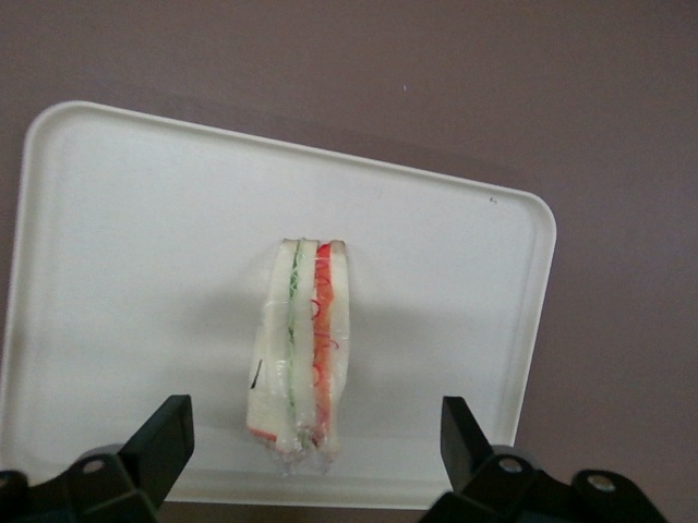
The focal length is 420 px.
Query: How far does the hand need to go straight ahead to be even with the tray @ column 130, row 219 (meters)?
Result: 0.131 m
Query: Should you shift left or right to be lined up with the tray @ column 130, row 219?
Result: Left
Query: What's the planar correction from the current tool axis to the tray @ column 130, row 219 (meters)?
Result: 0.135 m to the left, 0.064 m up
